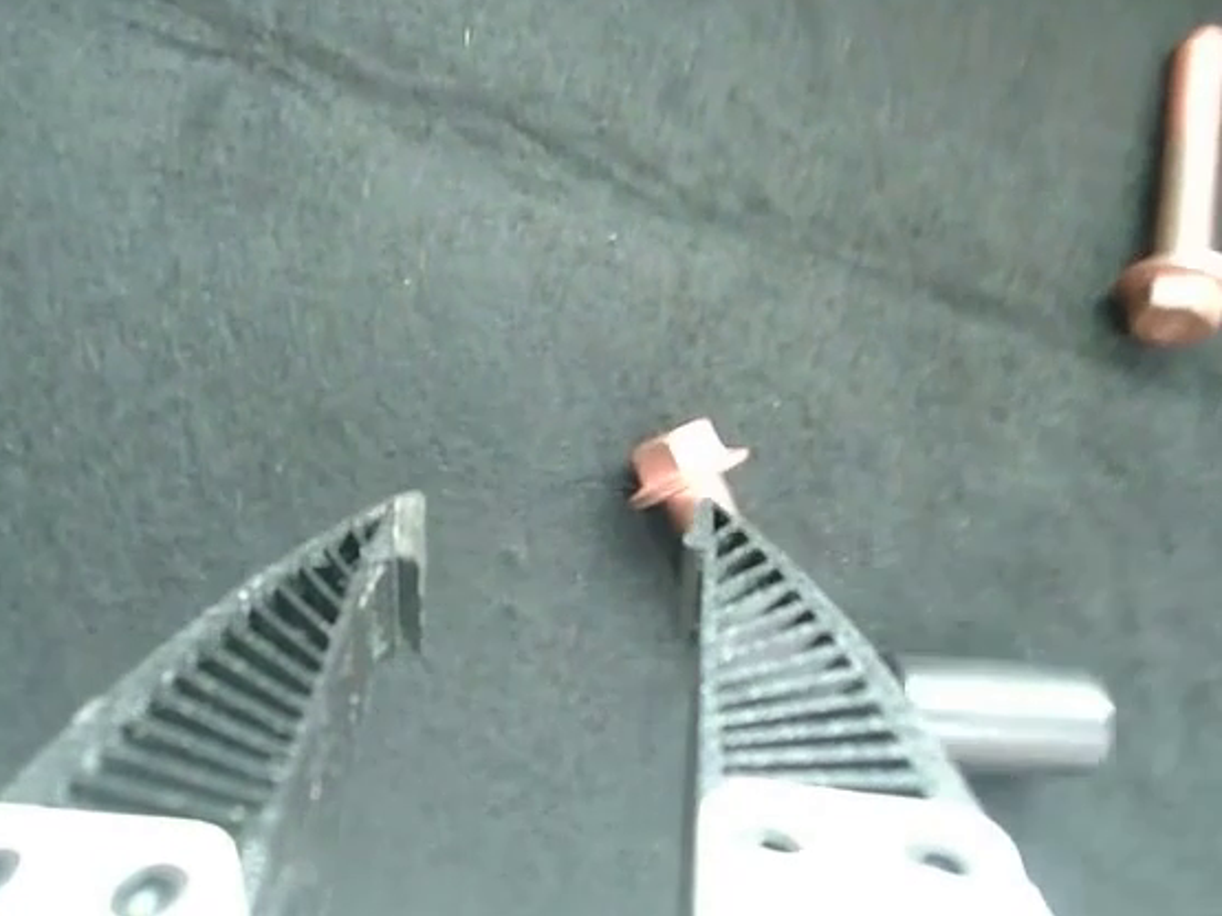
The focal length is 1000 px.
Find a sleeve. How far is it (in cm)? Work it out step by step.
Location: (1005, 712)
Opposite edges: (1004, 770), (1008, 663)
Span in the image = √((1008 - 1004)² + (770 - 663)²) = 107 px
True span ≈ 1.7 cm
Distance from the camera = focal length × true span / span in the image = 1000 × 1.7 / 107 = 15.9 cm
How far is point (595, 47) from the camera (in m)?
0.20
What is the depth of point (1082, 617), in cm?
18.0
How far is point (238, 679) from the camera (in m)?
0.09
